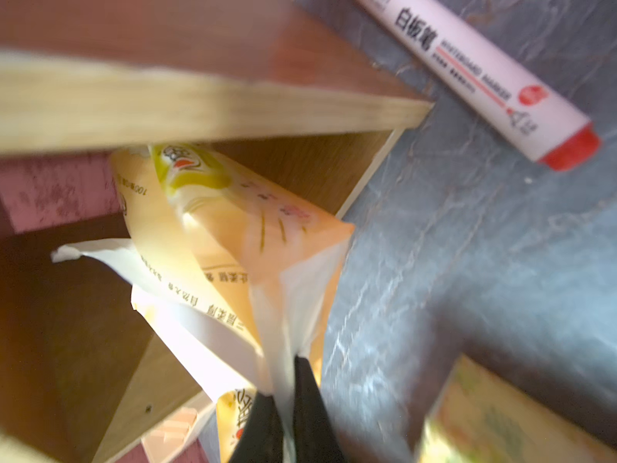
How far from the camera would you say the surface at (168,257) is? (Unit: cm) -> 9.5 centimeters
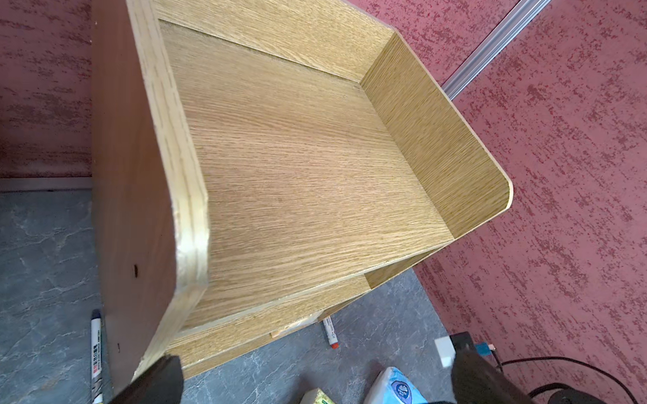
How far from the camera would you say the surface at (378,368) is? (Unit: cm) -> 56.4 centimeters
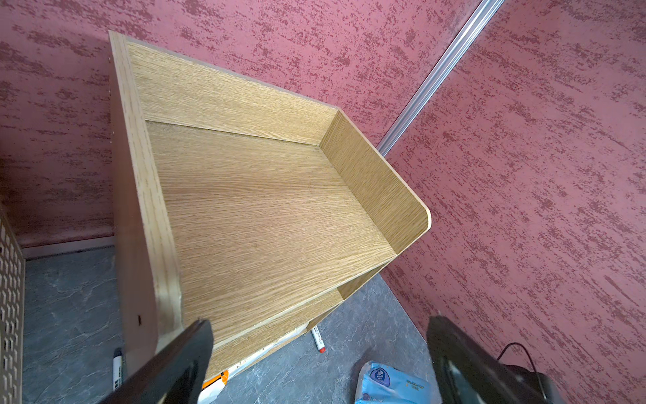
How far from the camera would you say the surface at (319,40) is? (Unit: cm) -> 41.1 centimeters
